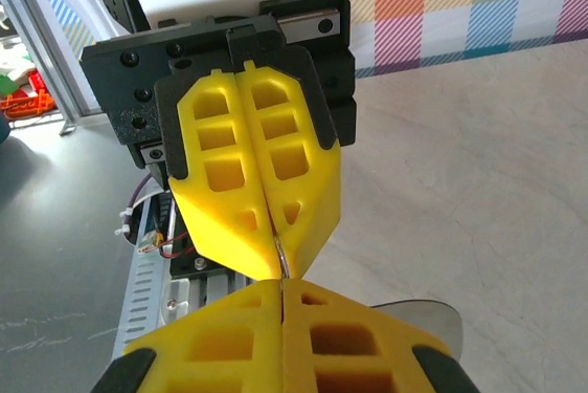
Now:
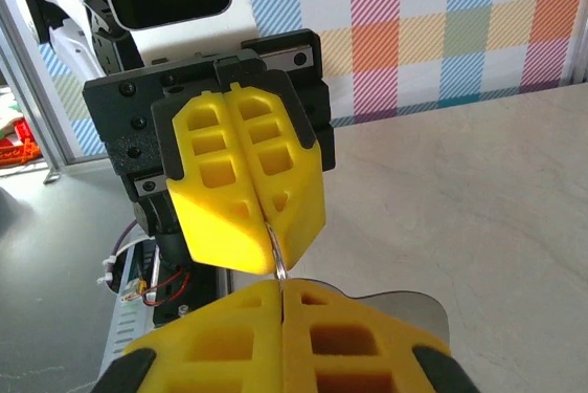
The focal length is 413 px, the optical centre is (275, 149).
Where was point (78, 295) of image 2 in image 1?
[97, 245]
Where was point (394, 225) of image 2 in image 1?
[414, 182]
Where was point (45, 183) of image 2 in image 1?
[61, 135]
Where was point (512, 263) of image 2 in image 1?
[535, 222]
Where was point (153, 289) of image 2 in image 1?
[169, 242]
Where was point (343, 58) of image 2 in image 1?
[365, 4]
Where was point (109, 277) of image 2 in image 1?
[126, 229]
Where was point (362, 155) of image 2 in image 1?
[382, 108]
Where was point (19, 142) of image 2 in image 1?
[34, 93]
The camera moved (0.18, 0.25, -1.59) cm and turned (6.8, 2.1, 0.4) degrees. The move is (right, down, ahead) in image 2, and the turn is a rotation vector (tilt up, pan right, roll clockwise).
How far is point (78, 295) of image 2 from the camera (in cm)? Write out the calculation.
Match in image 1: (97, 245)
Lens distortion: small
With the camera's turn undone = (97, 245) rotated by (-6.8, -2.1, -0.4) degrees = (73, 302)
Parallax in y = 302 − 295 = 7 px, too small to triangulate
Estimated depth ≈ 48.2 cm
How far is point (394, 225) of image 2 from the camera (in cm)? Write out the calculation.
Match in image 1: (414, 182)
Lens distortion: small
With the camera's turn undone = (414, 182) rotated by (-6.8, -2.1, -0.4) degrees = (400, 230)
Parallax in x = 400 − 394 = 6 px, too small to triangulate
Estimated depth ≈ 51.6 cm
